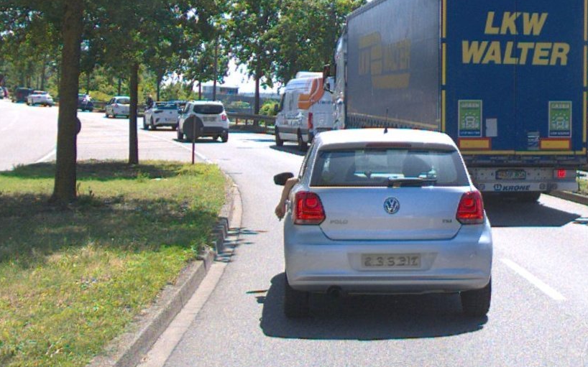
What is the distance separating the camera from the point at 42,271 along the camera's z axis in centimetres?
1095

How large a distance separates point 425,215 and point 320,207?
2.63 feet

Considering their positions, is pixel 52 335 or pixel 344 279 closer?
pixel 52 335

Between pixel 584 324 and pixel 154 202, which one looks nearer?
pixel 584 324

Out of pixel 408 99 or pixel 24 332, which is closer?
pixel 24 332

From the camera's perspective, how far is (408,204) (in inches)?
342

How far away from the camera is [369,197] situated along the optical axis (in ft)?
28.6

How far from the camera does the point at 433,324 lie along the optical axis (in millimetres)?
8881

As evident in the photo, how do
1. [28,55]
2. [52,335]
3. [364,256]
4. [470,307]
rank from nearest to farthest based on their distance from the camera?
[52,335] → [364,256] → [470,307] → [28,55]

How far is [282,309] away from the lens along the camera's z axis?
31.9ft

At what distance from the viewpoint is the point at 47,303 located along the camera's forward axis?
9076 mm

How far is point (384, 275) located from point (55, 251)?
4980mm

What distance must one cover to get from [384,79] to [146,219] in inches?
432

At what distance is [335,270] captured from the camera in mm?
8676

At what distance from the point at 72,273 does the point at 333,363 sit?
156 inches

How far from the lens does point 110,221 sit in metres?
15.6

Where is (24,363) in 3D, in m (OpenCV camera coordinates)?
(-1.53, 0.98, 6.88)

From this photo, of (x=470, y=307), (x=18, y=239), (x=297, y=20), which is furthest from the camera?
(x=297, y=20)

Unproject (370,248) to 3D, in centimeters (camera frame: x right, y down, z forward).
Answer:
(57, 46, 863)

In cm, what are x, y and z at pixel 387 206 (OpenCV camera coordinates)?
(70, 17, 871)

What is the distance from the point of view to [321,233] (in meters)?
8.78

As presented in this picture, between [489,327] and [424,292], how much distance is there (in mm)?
543

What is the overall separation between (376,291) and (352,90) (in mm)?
23076
